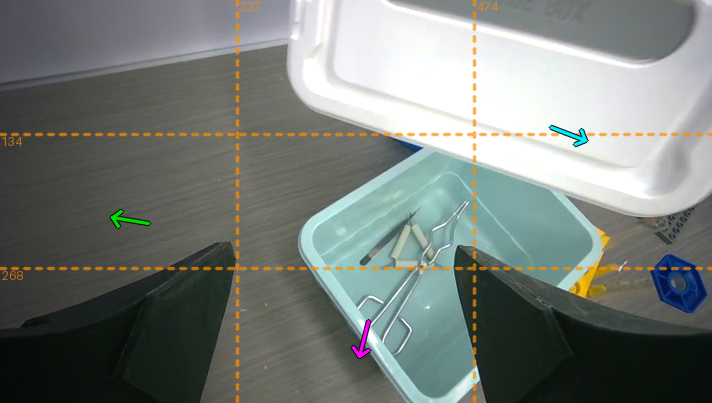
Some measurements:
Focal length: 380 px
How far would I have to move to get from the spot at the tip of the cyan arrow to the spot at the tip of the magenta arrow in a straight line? 350mm.
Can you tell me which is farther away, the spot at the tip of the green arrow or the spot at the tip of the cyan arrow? The spot at the tip of the green arrow.
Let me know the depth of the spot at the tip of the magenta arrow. 469mm.
